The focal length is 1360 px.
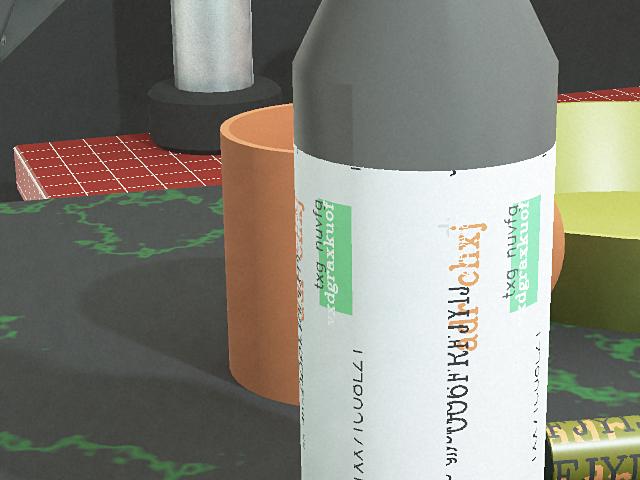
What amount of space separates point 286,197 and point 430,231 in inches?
5.32

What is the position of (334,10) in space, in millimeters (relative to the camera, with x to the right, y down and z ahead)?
(3, -53, 315)

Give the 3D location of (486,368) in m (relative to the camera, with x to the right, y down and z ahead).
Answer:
(0.040, 0.031, 0.323)

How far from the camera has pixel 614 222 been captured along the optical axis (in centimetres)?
64.2

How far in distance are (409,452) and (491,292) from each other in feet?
0.14

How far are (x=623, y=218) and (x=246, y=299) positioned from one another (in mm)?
253

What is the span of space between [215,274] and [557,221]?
184 millimetres

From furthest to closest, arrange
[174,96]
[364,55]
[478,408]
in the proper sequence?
[174,96] → [478,408] → [364,55]

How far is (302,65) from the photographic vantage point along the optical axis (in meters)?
0.32

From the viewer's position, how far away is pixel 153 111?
0.81 meters

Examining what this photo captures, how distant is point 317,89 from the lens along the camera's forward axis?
1.027 ft

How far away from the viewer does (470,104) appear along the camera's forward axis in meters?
0.30

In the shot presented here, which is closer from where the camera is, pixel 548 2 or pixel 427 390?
pixel 427 390

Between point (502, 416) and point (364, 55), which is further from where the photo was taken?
point (502, 416)

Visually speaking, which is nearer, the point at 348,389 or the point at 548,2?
the point at 348,389

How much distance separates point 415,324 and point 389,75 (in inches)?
2.31

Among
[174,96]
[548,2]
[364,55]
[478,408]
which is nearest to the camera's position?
[364,55]

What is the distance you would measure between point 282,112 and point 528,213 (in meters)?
0.20

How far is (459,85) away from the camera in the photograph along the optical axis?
0.985ft

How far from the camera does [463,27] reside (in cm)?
30.3

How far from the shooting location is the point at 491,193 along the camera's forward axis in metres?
0.31

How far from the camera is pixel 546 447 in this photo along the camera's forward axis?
39.1 cm

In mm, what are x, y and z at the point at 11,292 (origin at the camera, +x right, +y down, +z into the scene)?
(-131, 22, 574)
